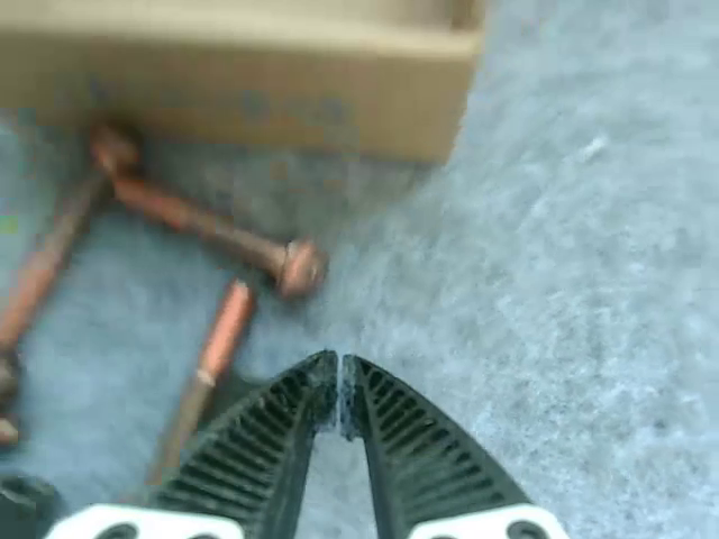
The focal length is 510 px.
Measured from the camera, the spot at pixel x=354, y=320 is 15.6 centimeters away.
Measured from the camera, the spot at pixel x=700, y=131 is 17.0 centimeters away.
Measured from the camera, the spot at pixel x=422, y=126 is 14.2 centimeters away.
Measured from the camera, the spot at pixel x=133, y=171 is 16.8 centimeters away.
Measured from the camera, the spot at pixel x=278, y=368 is 15.3 centimeters away.
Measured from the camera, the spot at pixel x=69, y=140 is 17.0 centimeters away.
